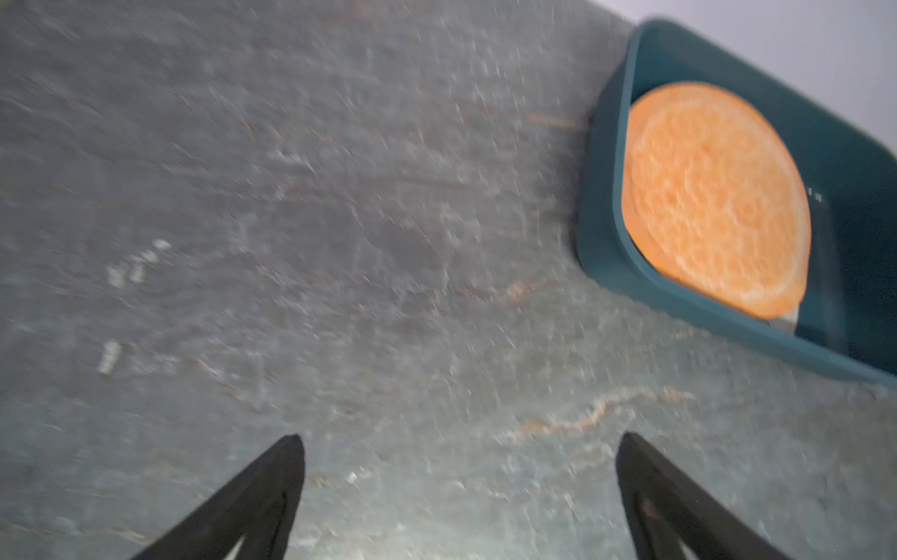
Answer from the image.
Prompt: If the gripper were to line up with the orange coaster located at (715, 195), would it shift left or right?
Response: Right, that's it.

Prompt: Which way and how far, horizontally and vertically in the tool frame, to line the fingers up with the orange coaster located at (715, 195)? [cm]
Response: It's 23.8 cm to the right and 2.1 cm up.

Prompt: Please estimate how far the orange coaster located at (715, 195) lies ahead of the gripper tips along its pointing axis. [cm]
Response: About 22.0 cm, forward only.

